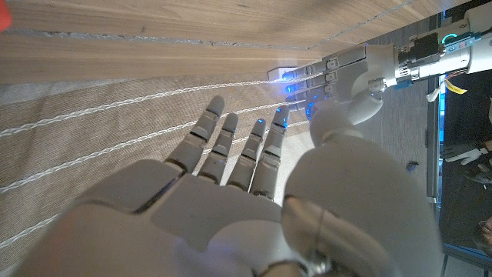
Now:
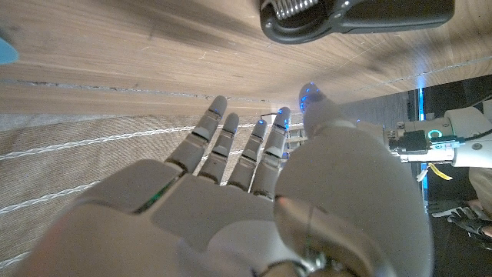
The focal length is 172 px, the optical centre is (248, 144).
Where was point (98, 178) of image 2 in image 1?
[121, 141]
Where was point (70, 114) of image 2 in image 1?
[83, 80]
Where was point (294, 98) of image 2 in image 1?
[302, 40]
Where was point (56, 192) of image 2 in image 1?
[87, 155]
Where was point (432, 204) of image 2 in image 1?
[446, 149]
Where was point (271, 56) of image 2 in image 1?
out of view
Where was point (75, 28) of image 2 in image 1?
out of view
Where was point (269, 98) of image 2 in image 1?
[276, 42]
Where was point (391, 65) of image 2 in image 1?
out of view
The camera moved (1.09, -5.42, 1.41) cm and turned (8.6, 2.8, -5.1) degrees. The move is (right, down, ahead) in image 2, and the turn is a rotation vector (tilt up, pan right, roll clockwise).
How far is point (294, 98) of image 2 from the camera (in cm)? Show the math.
Same point in image 1: (302, 40)
Lens distortion: small, but non-square pixels can throw off triangulation
Depth ≈ 49.4 cm
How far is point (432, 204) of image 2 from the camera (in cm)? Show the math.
Same point in image 1: (446, 149)
Lens distortion: small, but non-square pixels can throw off triangulation
Depth ≈ 132.8 cm
